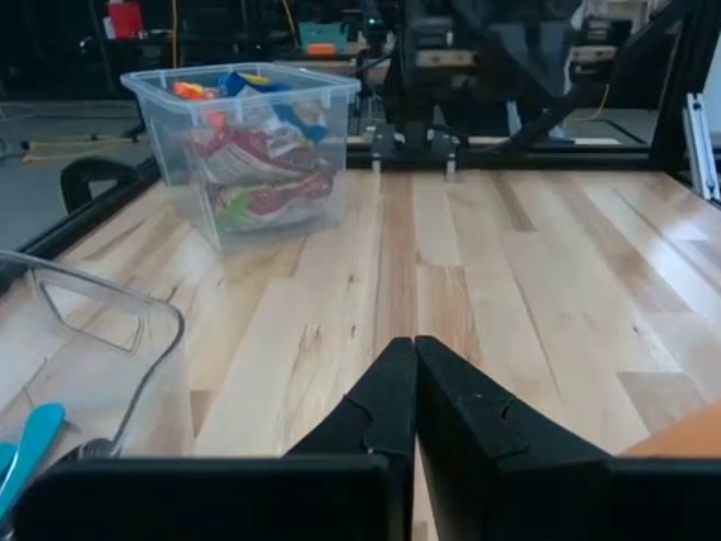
Question: What distance is the point at [606, 268] from the camera at?
Answer: approximately 452 millimetres

Question: Which one's further back, the point at [171, 426] or the point at [499, 56]?
Answer: the point at [499, 56]

Question: How far off is the point at [48, 83] from the point at [171, 426]?
Answer: approximately 5294 millimetres

Question: Is the point at [305, 305] farther from the camera than the point at [621, 382], or is it the other way around?
Answer: the point at [305, 305]

Question: What's the depth of the point at [48, 83] in this frame?
Answer: approximately 4469 millimetres

